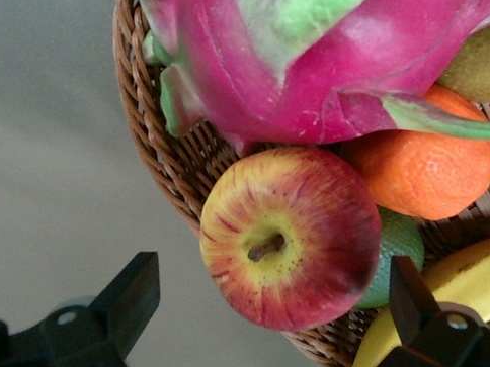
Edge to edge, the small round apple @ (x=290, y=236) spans 2.7 inches.
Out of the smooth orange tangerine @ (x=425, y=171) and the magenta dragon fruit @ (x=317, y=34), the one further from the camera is the smooth orange tangerine.
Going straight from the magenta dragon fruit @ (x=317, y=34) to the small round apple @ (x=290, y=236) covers 2.9 inches.
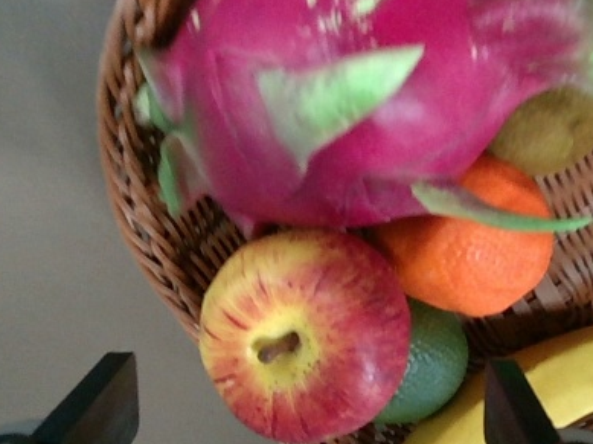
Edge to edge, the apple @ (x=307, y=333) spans 2.7 inches.
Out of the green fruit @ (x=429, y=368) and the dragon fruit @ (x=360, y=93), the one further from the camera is the green fruit.
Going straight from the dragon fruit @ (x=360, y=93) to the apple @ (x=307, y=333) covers 3.3 inches.
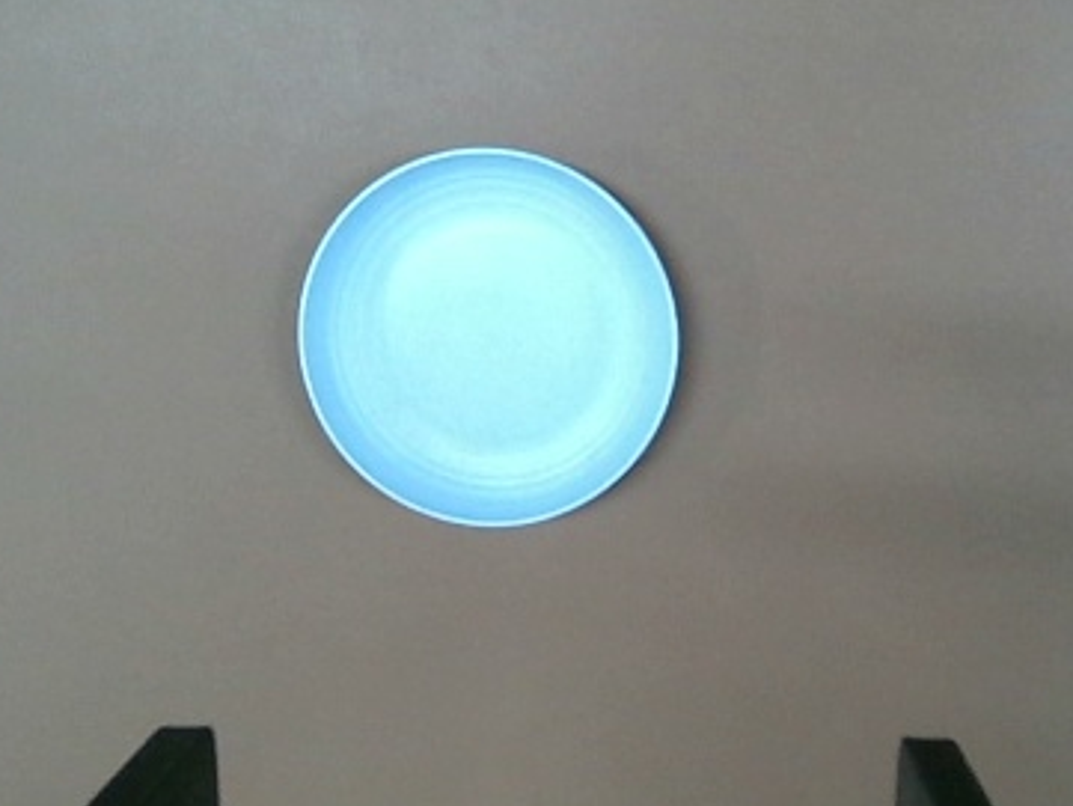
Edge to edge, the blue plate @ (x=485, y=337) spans 7.9 inches.
